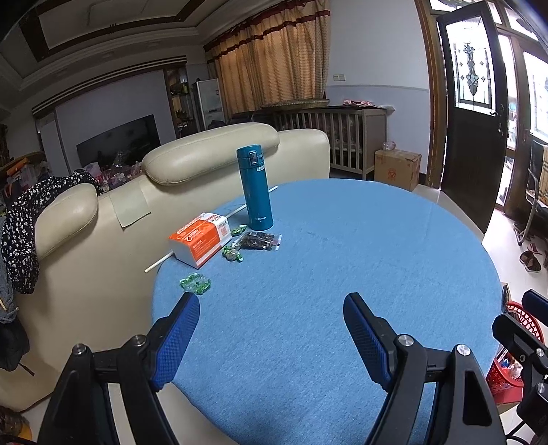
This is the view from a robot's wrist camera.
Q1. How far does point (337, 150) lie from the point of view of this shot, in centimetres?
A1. About 216.1 centimetres.

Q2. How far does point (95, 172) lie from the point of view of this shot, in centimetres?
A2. About 195.9 centimetres.

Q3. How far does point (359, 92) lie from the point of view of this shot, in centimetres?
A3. About 223.5 centimetres.

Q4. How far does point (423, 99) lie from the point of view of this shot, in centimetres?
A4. About 171.8 centimetres.

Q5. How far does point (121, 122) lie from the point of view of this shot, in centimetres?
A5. About 305.7 centimetres.

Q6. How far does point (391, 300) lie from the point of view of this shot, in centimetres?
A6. About 33.8 centimetres.

